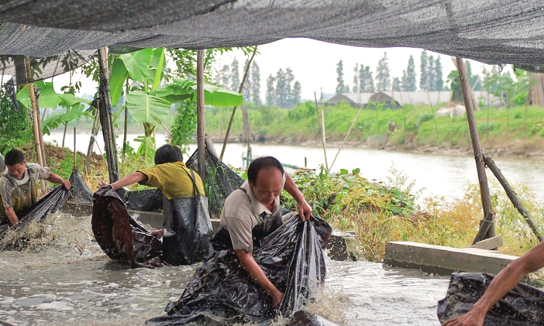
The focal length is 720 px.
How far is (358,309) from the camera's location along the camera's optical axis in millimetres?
5948

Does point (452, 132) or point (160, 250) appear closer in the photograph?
point (160, 250)

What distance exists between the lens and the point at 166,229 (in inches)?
306

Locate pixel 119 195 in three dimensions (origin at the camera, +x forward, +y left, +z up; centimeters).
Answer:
(782, 166, -36)

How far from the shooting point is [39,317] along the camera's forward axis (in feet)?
18.3

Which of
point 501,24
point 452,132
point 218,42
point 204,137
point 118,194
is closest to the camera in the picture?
point 501,24

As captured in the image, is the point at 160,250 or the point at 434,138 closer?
the point at 160,250

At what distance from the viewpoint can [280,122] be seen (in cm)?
4877

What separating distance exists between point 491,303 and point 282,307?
2170 millimetres

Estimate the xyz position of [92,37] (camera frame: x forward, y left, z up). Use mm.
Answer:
(5760, 1439, 1006)

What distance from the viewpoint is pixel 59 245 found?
8935 mm

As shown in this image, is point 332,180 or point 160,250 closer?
point 160,250

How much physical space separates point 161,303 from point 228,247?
1.05 metres

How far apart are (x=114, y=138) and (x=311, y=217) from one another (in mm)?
6595

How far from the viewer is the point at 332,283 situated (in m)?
6.97

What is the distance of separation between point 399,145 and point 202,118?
3089cm

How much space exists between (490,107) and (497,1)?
35855 mm

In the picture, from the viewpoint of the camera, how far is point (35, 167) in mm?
8632

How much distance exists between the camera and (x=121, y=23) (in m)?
3.80

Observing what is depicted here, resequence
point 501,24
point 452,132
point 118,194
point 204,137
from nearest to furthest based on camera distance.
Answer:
1. point 501,24
2. point 118,194
3. point 204,137
4. point 452,132

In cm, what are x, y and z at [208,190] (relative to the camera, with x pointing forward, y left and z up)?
(973, 87, -37)

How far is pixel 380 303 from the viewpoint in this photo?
20.2 ft

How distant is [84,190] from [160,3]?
7293mm
